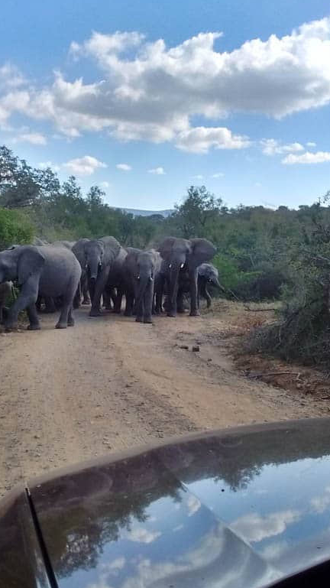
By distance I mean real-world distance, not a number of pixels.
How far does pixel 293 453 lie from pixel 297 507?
57 cm

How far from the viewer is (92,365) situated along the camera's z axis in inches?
366

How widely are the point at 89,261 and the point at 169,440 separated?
48.8 feet

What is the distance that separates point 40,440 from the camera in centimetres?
583

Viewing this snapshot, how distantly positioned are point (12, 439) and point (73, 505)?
4039mm

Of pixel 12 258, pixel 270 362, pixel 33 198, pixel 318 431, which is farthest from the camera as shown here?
pixel 33 198

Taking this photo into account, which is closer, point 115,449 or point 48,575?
point 48,575

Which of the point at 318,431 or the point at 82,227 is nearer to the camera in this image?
the point at 318,431

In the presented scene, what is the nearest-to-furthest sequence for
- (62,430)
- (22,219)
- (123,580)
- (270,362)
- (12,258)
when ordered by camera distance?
1. (123,580)
2. (62,430)
3. (270,362)
4. (12,258)
5. (22,219)

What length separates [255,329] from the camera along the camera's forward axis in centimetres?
1197

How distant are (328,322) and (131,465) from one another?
782 centimetres

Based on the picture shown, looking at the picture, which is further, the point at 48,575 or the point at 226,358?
the point at 226,358

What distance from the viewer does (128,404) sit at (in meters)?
7.12

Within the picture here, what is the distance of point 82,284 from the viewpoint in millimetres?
21134

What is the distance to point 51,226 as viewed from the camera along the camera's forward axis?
32.5 metres

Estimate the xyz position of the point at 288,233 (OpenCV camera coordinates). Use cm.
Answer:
(539, -264, 2786)

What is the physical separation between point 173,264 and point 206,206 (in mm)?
20426

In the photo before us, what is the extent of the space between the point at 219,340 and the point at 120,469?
33.4 feet

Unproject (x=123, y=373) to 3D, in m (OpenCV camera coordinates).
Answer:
(-0.57, 1.09, 8.74)

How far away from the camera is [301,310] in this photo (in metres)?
10.2

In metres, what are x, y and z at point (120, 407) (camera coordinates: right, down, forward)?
(-0.49, 1.25, 6.98)

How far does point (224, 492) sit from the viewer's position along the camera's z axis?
204 centimetres

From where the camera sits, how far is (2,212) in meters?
17.9
